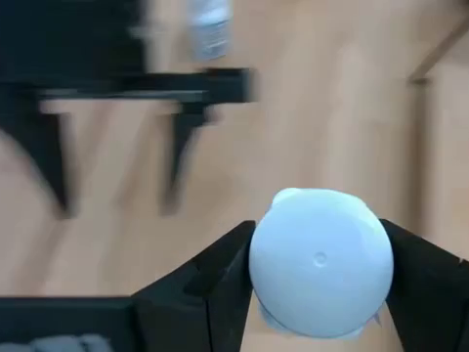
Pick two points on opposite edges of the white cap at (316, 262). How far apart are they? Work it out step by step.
True span ≈ 3.8 cm
Opposite edges: (249, 259), (392, 267)
Span in the image = √((392 − 249)² + (267 − 259)²) = 143 px
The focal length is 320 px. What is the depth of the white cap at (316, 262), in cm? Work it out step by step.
Depth = focal length × true span / span in the image = 320 × 3.8 / 143 = 8.5 cm
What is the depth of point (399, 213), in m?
0.349
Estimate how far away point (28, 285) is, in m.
0.274
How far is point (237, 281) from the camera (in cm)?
7.9
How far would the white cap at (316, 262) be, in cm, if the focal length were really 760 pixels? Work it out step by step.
Depth = focal length × true span / span in the image = 760 × 3.8 / 143 = 20.2 cm
